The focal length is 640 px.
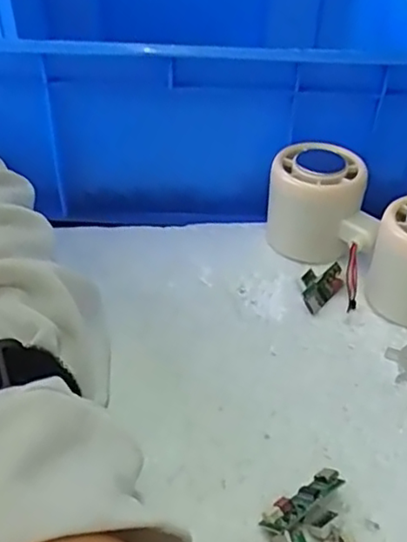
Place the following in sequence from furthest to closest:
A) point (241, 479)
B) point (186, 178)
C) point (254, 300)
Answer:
point (186, 178) > point (254, 300) > point (241, 479)

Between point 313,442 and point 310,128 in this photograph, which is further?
point 310,128

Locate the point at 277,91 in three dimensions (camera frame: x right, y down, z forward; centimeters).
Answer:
(4.2, -10.2, 36.6)

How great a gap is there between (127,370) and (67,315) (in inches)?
2.15

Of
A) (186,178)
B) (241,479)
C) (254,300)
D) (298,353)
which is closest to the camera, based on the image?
(241,479)

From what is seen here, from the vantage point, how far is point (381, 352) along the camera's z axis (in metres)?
0.332

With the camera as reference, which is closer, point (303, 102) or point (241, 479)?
point (241, 479)

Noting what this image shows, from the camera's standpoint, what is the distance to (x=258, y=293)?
0.370 m

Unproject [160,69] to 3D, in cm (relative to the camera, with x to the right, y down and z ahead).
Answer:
(-2.4, -11.4, 36.5)

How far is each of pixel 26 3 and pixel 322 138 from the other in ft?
1.041

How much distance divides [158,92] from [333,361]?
0.184m

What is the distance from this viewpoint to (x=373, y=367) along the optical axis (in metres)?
0.325

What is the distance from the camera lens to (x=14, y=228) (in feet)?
1.006

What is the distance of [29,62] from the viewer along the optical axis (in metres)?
0.366

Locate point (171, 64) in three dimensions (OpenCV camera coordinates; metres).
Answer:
(-0.018, -0.115, 0.362)

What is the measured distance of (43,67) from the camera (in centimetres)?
36.7

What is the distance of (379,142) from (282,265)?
0.098 metres

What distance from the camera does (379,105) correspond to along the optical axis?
0.377 metres

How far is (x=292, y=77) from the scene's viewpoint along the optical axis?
14.25 inches

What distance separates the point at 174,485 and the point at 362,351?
12.6cm

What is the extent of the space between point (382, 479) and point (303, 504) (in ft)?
0.141

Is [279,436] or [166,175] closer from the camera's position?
[279,436]

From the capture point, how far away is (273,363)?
1.063ft
